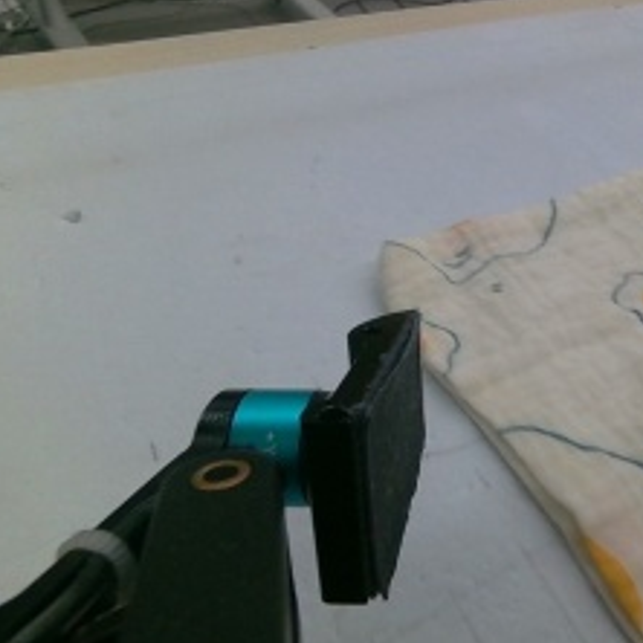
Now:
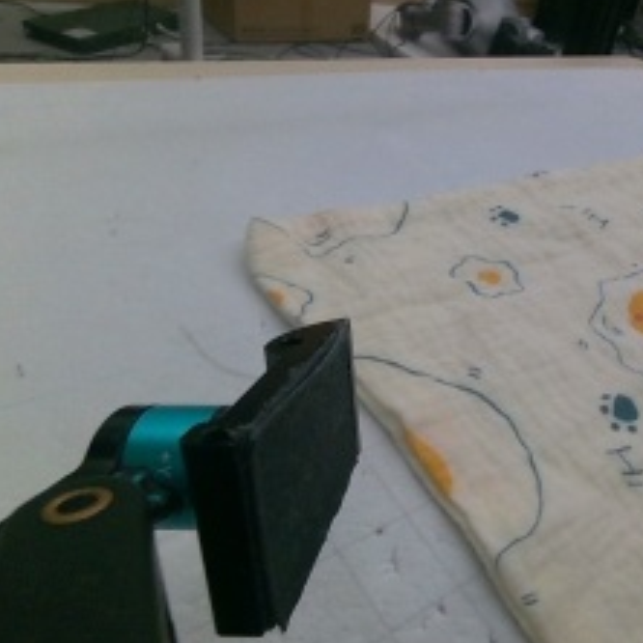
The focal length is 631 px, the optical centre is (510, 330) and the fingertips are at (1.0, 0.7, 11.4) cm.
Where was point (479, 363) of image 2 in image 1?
out of view
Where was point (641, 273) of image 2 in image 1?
out of view
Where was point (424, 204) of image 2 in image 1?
[573, 201]
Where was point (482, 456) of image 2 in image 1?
out of view
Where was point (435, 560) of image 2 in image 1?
out of view
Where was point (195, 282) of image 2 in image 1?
[328, 326]
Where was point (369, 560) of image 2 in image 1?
out of view
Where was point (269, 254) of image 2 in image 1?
[406, 286]
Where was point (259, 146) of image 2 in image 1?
[384, 135]
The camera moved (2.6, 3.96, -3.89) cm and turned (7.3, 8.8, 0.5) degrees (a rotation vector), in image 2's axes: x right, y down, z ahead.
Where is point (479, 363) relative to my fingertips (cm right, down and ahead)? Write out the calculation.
In image 1: out of view, so can't triangulate
Estimated depth ~ 22.0 cm
Right of the camera = (x - centre x) * depth / focal length = (479 - 510) * 22.0 / 631 = -1.1 cm
Down from the camera = (y - centre y) * depth / focal length = (363 - 330) * 22.0 / 631 = 1.2 cm
Offset = (right, down, depth) - fingertips = (-1.1, 1.2, 22.0) - (1.0, 0.7, 11.4) = (-2.1, 0.5, 10.6) cm
If I closed now, would that point be between the fingertips? no
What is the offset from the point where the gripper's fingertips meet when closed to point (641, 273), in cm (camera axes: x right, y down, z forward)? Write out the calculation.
In image 1: out of view, so can't triangulate
Estimated depth ~ 29.3 cm
Right of the camera = (x - centre x) * depth / focal length = (641 - 510) * 29.3 / 631 = 6.1 cm
Down from the camera = (y - centre y) * depth / focal length = (273 - 330) * 29.3 / 631 = -2.6 cm
Offset = (right, down, depth) - fingertips = (6.1, -2.6, 29.3) - (1.0, 0.7, 11.4) = (5.1, -3.3, 17.9) cm
If I closed now, would that point be between the fingertips? no
